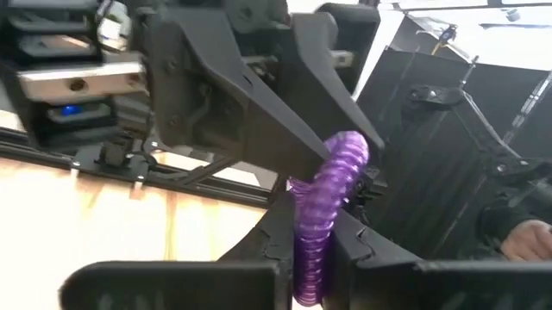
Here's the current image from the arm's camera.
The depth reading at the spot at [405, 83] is 229.4cm.
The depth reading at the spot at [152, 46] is 10.0cm.
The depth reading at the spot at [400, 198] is 205.7cm.
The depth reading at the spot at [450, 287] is 3.6cm.
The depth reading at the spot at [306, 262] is 7.8cm.
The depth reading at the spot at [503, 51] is 281.9cm.
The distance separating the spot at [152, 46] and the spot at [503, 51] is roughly 374.1cm.
